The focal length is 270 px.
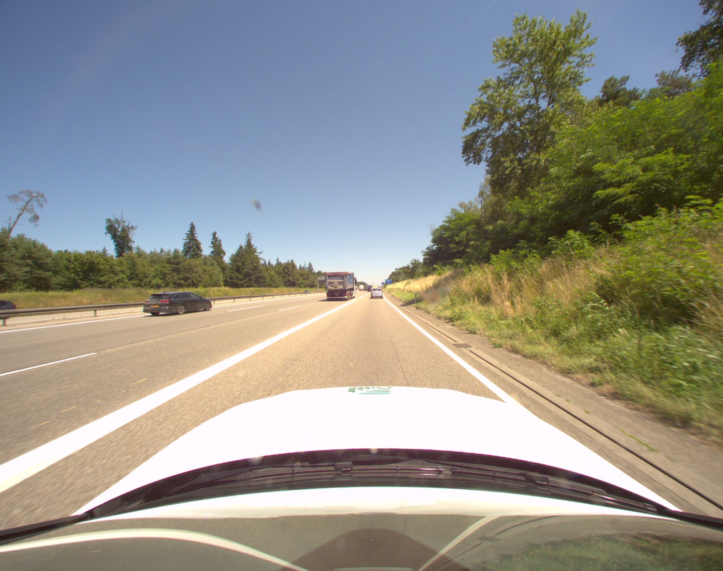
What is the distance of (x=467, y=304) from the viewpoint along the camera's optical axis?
12.9 meters

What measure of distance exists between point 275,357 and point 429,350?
137 inches

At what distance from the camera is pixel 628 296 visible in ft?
18.0

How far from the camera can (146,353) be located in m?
6.49

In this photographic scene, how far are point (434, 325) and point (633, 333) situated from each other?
6237mm

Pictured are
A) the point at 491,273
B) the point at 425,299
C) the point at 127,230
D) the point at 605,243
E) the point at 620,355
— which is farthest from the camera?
the point at 127,230

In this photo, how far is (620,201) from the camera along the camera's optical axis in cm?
859

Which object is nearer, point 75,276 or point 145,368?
point 145,368

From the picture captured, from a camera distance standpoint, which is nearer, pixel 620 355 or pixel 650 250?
pixel 620 355

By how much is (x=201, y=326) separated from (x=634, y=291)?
45.0ft

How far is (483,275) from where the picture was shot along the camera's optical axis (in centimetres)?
1409

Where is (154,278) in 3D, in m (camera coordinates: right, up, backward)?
(-51.47, 1.35, -65.51)

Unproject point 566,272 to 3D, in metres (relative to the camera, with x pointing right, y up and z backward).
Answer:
(5.56, 0.32, -7.52)

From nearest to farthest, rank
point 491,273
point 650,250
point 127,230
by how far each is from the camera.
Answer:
point 650,250 < point 491,273 < point 127,230

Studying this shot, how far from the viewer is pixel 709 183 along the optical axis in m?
7.56

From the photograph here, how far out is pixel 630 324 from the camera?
4821 millimetres

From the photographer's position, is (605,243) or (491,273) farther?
(491,273)

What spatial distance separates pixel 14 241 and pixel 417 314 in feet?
206

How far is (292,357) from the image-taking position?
5900 millimetres

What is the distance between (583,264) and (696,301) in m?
3.25

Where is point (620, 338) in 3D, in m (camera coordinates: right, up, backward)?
(4.27, -0.90, -4.56)

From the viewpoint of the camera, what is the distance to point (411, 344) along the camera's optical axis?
705 centimetres

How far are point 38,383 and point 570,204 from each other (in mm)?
16323
